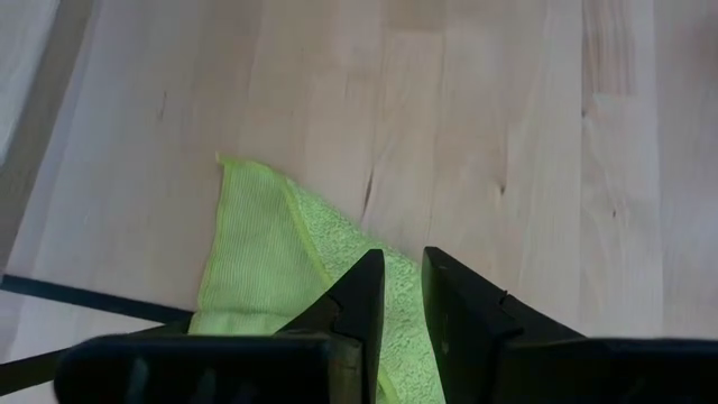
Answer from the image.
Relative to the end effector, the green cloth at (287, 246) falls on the left.
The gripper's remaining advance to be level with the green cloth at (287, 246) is 5 inches.
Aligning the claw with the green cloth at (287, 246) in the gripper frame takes 2 inches left and 2 inches down.
